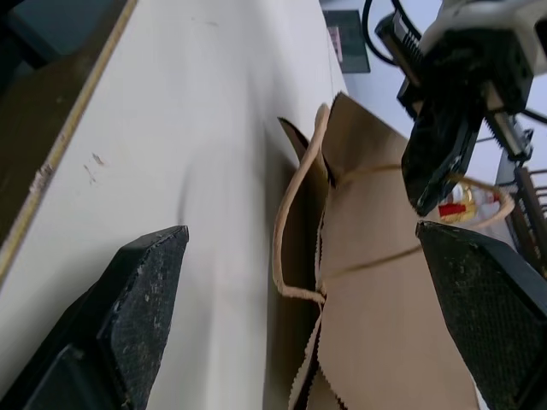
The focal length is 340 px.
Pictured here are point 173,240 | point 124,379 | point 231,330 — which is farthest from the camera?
point 231,330

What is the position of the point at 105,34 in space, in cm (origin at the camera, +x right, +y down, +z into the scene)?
(-5.6, -5.7, 11.3)

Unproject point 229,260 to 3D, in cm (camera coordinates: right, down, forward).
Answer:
(-1.9, 2.6, 15.6)

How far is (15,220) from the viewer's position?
7.5 centimetres

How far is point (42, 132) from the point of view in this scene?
0.090 m

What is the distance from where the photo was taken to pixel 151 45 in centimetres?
13.3

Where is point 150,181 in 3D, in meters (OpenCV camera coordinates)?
(-0.042, -0.008, 0.118)

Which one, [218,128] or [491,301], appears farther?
[218,128]

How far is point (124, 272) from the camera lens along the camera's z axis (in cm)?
6.7

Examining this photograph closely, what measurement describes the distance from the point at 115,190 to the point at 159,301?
1.68 inches

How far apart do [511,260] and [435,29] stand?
17.6 cm

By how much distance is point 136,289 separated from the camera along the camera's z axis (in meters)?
0.066

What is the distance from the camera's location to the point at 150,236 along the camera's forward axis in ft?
0.278

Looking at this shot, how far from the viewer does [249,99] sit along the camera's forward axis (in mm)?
220

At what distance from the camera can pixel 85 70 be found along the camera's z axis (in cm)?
10.3

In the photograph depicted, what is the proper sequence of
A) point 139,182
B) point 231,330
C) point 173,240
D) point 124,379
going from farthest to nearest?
1. point 231,330
2. point 139,182
3. point 173,240
4. point 124,379

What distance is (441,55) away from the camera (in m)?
0.189

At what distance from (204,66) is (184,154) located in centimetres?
6.0

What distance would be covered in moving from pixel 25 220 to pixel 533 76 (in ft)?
0.771

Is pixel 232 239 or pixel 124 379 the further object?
pixel 232 239

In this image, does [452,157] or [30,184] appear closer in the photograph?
[30,184]

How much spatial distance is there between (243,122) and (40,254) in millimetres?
145

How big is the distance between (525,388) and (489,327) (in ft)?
0.039
